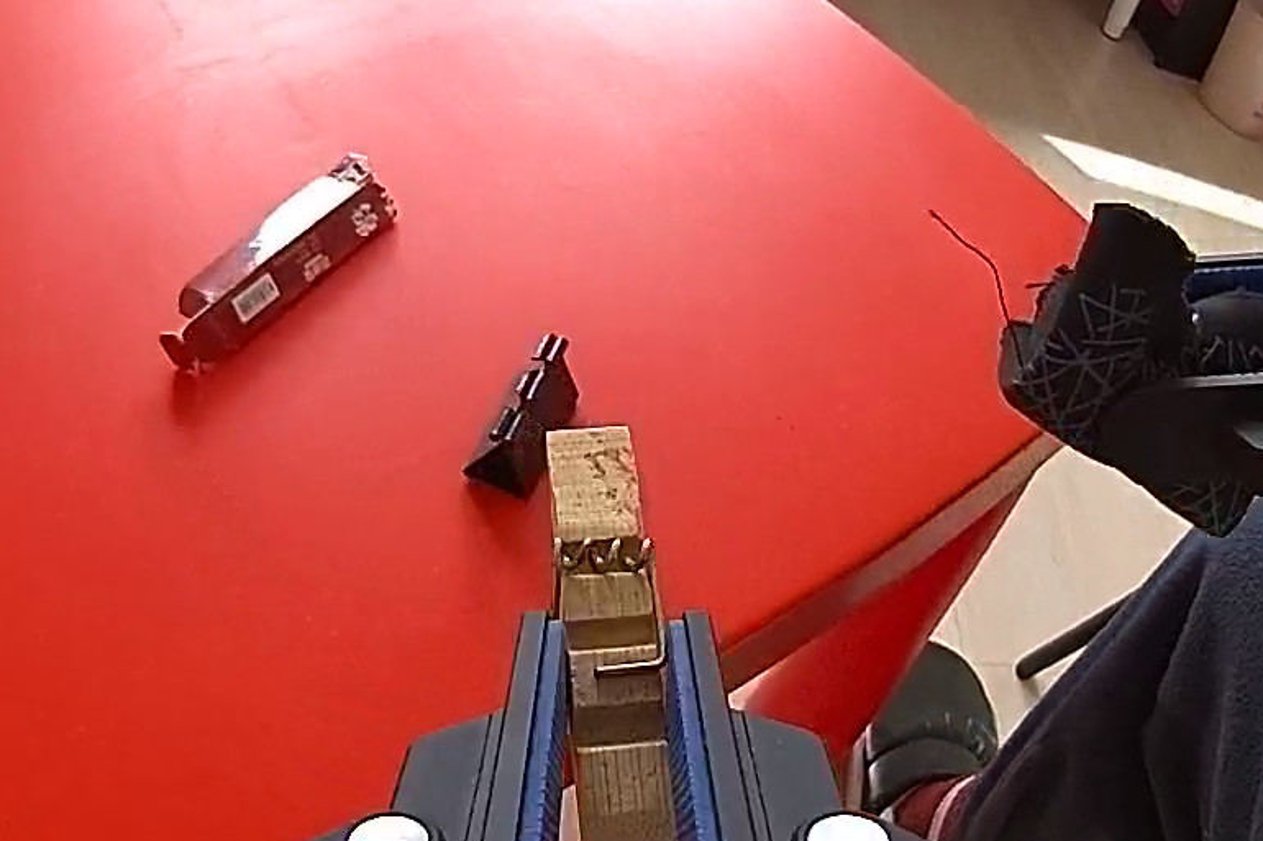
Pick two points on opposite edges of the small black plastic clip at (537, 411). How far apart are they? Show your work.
Physical size ≈ 4.1 cm
Edges: (495, 487), (565, 361)
Size in the image = √((565 - 495)² + (487 - 361)²) = 144 px
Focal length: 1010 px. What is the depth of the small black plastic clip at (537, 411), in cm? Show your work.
Depth = focal length × physical size / size in the image = 1010 × 4.1 / 144 = 28.8 cm
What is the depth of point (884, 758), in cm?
67.4
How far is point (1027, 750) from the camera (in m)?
0.436
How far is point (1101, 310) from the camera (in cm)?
14.1
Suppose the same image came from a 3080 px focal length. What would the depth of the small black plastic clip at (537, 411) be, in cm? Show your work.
Depth = focal length × physical size / size in the image = 3080 × 4.1 / 144 = 87.7 cm
